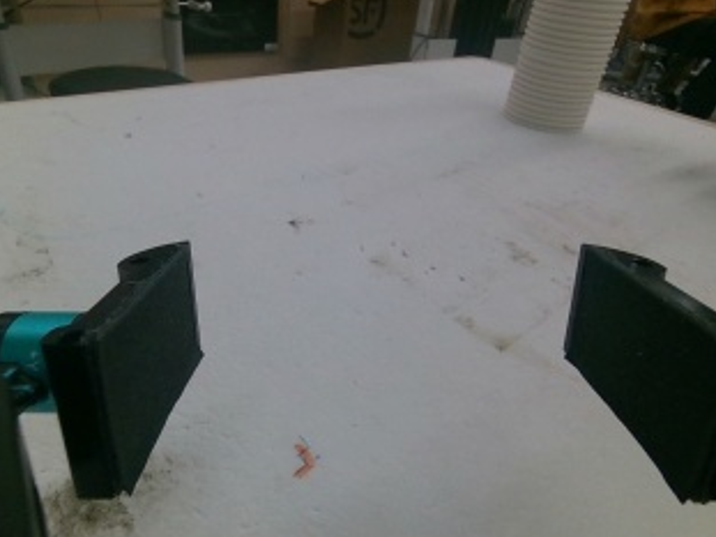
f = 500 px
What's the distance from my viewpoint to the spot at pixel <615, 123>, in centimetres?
48.9 centimetres
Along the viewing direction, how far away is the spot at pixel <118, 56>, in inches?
55.3 inches
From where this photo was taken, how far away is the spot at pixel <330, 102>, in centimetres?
44.1 centimetres
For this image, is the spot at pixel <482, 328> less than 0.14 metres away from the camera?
no
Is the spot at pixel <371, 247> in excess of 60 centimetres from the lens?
no
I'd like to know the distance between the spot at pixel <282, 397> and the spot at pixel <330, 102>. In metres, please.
0.335 metres
